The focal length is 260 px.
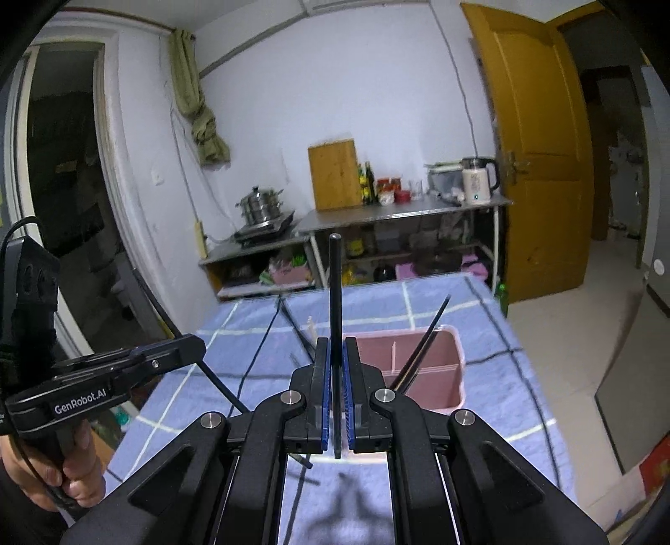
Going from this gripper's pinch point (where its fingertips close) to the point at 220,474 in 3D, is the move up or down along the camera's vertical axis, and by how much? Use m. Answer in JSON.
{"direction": "down", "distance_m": 0.018}

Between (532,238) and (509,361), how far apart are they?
1.333 meters

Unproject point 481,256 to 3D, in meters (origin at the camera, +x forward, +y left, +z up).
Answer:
(1.422, -0.933, 0.162)

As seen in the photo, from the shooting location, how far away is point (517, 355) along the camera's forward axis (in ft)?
1.112

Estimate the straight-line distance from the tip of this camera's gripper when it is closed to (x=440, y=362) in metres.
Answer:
0.215

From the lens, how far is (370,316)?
0.560 meters

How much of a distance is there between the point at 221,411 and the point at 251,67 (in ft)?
6.435

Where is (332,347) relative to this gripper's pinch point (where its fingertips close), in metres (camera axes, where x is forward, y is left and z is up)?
(-0.015, 0.001, 0.007)

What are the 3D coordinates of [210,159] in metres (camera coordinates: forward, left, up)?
(1.518, 0.857, 0.860)

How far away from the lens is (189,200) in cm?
137.9

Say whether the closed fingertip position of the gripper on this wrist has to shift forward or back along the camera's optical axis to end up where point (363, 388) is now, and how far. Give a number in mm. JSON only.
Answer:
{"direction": "back", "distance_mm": 44}

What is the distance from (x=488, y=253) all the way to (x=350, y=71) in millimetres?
1429

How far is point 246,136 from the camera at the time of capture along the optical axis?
1.515m

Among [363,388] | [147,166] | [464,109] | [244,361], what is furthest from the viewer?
[464,109]

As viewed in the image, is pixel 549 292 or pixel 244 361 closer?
pixel 244 361

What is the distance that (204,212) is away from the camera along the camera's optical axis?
152.1 centimetres

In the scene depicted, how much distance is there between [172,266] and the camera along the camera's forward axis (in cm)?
124.5

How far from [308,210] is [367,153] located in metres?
0.551

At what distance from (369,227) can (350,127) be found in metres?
0.666

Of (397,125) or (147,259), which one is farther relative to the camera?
(397,125)

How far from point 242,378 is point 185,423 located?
0.153 meters

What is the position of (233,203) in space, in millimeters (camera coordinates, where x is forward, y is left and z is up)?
(1755, 735, 586)

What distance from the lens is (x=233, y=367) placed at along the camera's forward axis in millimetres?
499

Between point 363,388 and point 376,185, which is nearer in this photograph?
point 363,388

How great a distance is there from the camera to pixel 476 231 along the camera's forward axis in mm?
1493

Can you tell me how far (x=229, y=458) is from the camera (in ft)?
0.198

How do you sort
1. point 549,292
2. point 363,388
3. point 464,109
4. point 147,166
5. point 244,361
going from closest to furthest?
point 363,388
point 244,361
point 147,166
point 464,109
point 549,292
